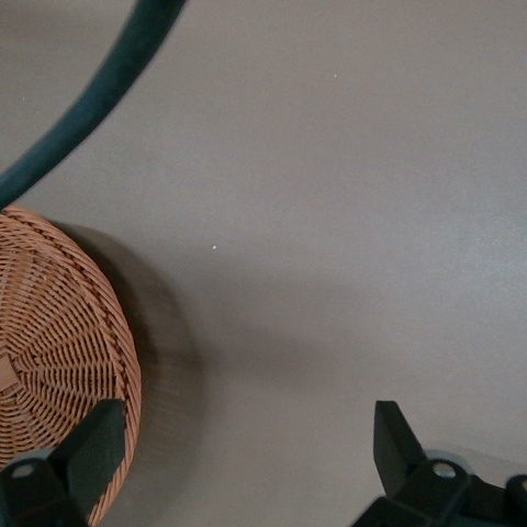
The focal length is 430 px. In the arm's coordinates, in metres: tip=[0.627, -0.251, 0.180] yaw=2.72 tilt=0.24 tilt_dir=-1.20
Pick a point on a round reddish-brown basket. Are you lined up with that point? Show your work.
Round reddish-brown basket: at (31, 337)
Spot straight below the gripper: (307, 335)
Offset right in the image ~ -0.235 m
Offset up in the image ~ -0.002 m
Image right, in the arm's axes = (cos(yaw), sin(yaw)) = (cos(2.72), sin(2.72)) = (-0.912, 0.409)
Image up, in the arm's axes = (-sin(yaw), cos(yaw)) = (-0.409, -0.912)
Move = offset right * image right + offset up * image up = -0.235 * (-0.912, 0.409) + (-0.002) * (-0.409, -0.912) = (0.215, -0.094) m
Goal = tip + move = (0.627, -0.251) + (0.215, -0.094) = (0.842, -0.345) m
Distance to move = sqrt(0.215**2 + (-0.094)**2) = 0.235 m
Lined up (within 0.02 m)? 0.235 >= 0.02, so no
